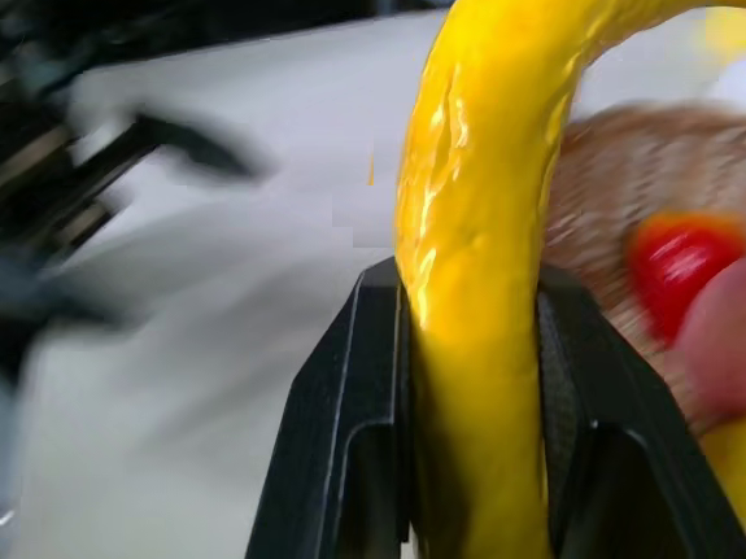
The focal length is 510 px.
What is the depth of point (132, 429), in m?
0.234
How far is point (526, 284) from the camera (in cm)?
7.3
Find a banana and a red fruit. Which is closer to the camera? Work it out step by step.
Banana: pixel (481, 260), depth ≈ 7.1 cm
Red fruit: pixel (683, 260), depth ≈ 23.4 cm
Compare the depths: 7.1 < 23.4
Closer to the camera: banana
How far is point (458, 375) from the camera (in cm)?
6.9
